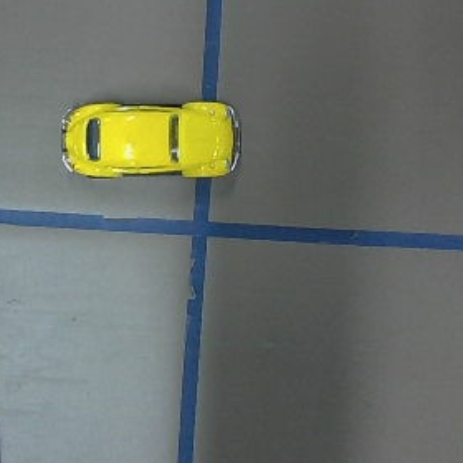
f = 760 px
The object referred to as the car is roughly 11.2 cm long.
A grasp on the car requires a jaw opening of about 4.2 cm.
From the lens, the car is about 47.0 cm away.
